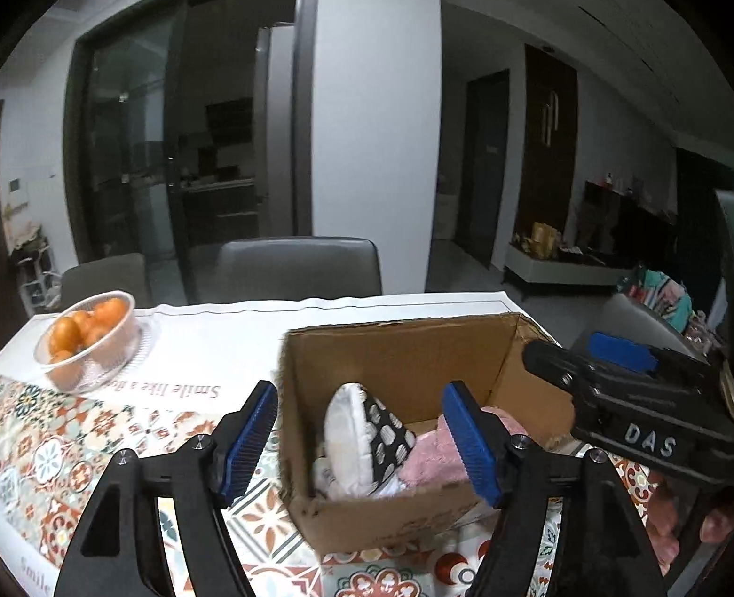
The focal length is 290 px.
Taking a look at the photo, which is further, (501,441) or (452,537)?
(452,537)

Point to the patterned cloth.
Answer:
(49, 442)

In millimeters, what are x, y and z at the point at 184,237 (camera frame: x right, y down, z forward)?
(-976, -338, 1305)

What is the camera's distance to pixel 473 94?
2541mm

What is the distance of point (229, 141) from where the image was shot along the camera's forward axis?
8.987 ft

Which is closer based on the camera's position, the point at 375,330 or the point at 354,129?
the point at 375,330

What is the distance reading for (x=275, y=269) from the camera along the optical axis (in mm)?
596

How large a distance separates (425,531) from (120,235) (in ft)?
6.306

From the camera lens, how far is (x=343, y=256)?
607 mm

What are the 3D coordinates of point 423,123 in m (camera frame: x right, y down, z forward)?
(0.265, -0.808, 1.147)

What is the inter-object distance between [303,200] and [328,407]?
3.807 feet

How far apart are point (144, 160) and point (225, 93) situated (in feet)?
3.821

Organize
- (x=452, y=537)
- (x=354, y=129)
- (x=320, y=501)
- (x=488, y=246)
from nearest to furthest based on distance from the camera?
(x=320, y=501)
(x=452, y=537)
(x=354, y=129)
(x=488, y=246)

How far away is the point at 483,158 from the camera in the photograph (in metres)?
2.669

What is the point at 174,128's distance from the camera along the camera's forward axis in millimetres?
1019

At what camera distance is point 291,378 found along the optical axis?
0.741 ft

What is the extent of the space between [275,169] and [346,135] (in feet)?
1.351

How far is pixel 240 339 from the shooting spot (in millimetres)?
455
